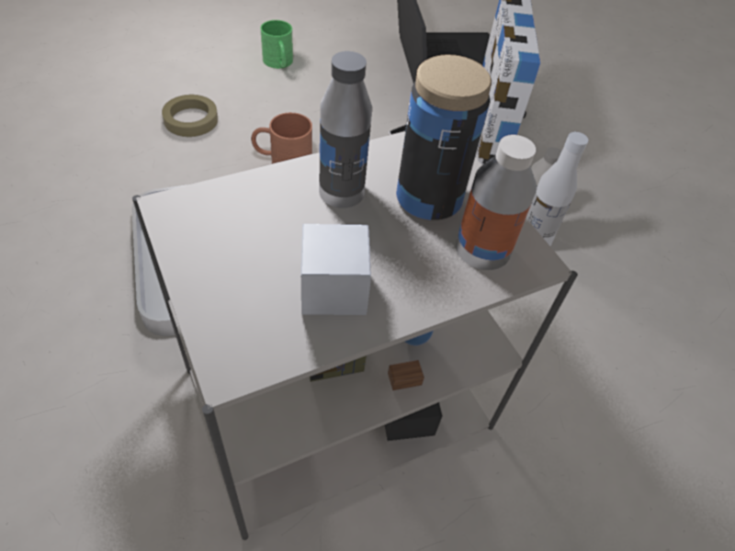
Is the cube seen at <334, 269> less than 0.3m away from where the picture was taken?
no

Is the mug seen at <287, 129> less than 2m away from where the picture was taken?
yes

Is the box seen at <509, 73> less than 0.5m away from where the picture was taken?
no

